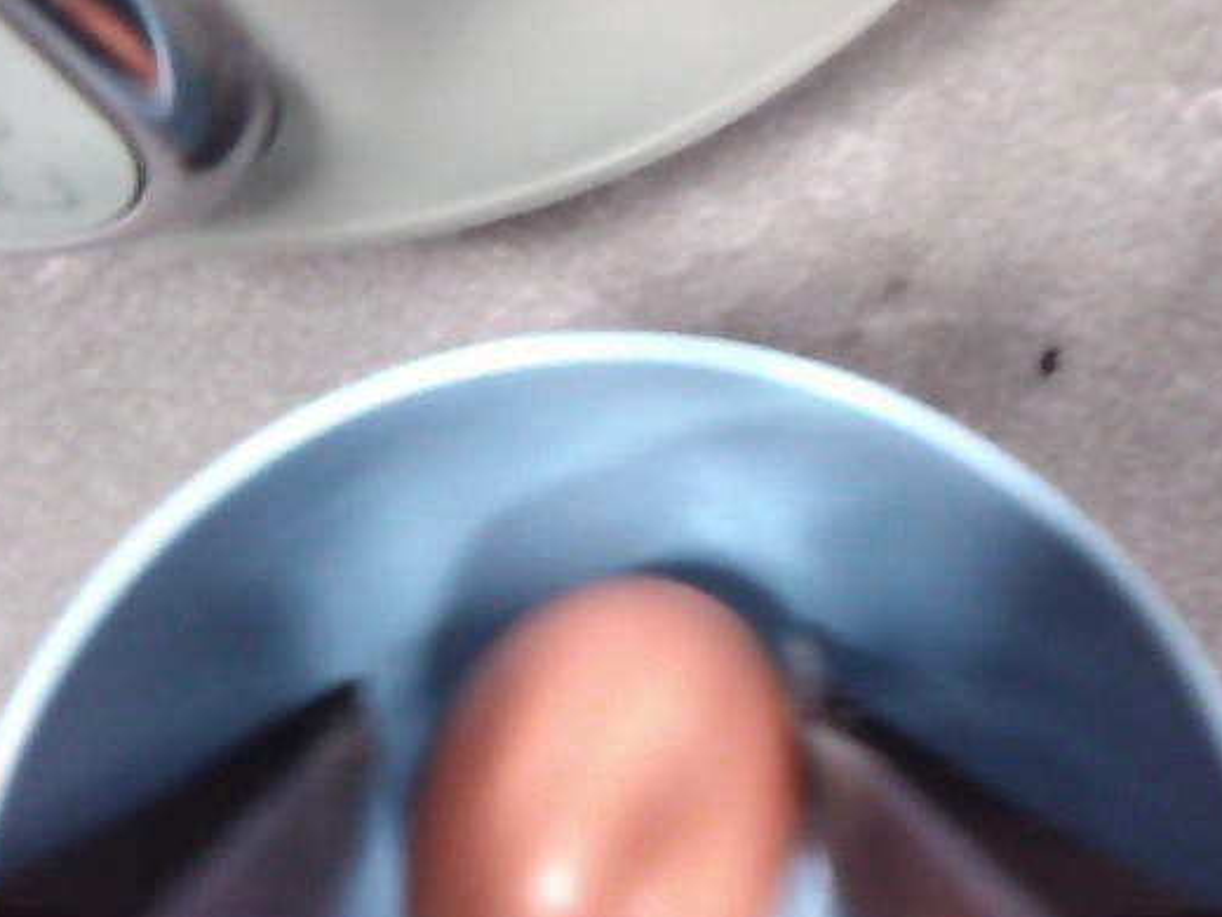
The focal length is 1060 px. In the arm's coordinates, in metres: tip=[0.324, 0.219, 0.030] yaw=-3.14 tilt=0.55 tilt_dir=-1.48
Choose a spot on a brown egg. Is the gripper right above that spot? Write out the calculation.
Brown egg: at (607, 810)
Where the gripper would land: (586, 702)
Offset right in the picture ≈ 0.004 m
Offset up in the picture ≈ -0.011 m
Picture right, in the arm's axes = (cos(yaw), sin(yaw)) = (cos(-3.14), sin(-3.14)) = (-1.000, -0.002)
Picture up, in the arm's axes = (-sin(yaw), cos(yaw)) = (0.002, -1.000)
Move = offset right × picture right + offset up × picture up = 0.004 × (-1.000, -0.002) + (-0.011) × (0.002, -1.000) = (-0.004, 0.011) m
Target = tip + move = (0.324, 0.219) + (-0.004, 0.011) = (0.320, 0.230) m
Distance to move = √((-0.004)² + 0.011²) = 0.012 m
Lined up (within 0.02 m)? 0.012 < 0.02, so yes
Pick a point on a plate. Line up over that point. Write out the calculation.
Plate: at (593, 440)
Where the gripper would land: (586, 702)
Offset right in the picture ≈ 0.002 m
Offset up in the picture ≈ 0.029 m
Picture right, in the arm's axes = (cos(yaw), sin(yaw)) = (cos(-3.14), sin(-3.14)) = (-1.000, -0.002)
Picture up, in the arm's axes = (-sin(yaw), cos(yaw)) = (0.002, -1.000)
Move = offset right × picture right + offset up × picture up = 0.002 × (-1.000, -0.002) + 0.029 × (0.002, -1.000) = (-0.002, -0.029) m
Target = tip + move = (0.324, 0.219) + (-0.002, -0.029) = (0.322, 0.190) m
Distance to move = √((-0.002)² + (-0.029)²) = 0.029 m
Lined up to begin with (within 0.02 m)? 0.029 ≥ 0.02, so no
